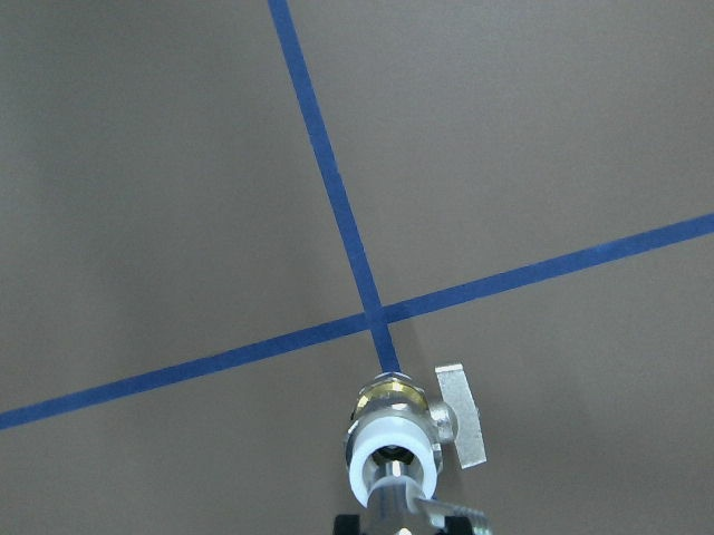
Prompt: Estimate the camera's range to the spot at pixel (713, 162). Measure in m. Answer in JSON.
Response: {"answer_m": 0.268}

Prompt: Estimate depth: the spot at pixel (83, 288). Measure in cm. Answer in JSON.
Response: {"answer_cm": 30.4}

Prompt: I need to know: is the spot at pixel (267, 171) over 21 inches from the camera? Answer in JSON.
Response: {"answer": false}

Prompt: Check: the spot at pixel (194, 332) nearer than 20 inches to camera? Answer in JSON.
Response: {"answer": true}

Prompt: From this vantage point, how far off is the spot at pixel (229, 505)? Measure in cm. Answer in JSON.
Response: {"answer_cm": 30.3}

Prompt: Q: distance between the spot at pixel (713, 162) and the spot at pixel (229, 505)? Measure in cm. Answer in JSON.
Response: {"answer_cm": 32.9}

